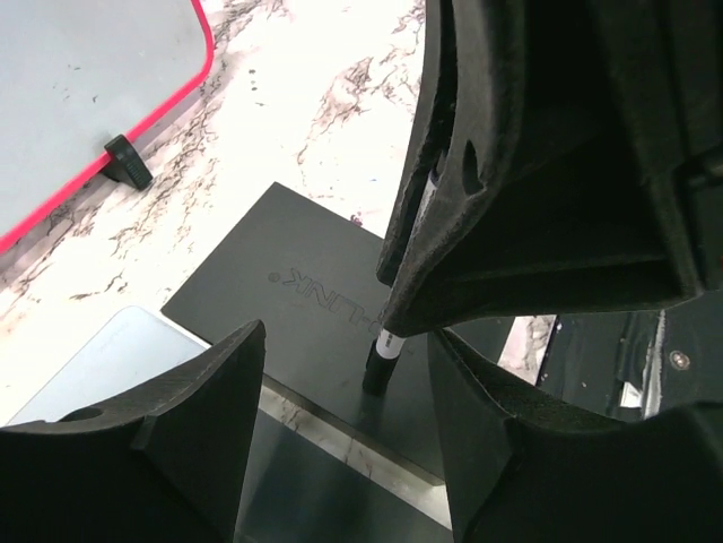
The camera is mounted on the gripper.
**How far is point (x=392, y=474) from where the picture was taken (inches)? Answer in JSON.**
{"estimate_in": 8.4}

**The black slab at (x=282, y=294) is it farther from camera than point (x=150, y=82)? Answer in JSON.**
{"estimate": false}

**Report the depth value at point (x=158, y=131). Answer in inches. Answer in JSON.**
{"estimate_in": 11.7}

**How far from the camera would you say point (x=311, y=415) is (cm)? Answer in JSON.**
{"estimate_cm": 22.3}

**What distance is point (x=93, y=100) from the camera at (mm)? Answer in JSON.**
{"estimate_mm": 241}

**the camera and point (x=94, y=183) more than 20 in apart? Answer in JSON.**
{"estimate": false}

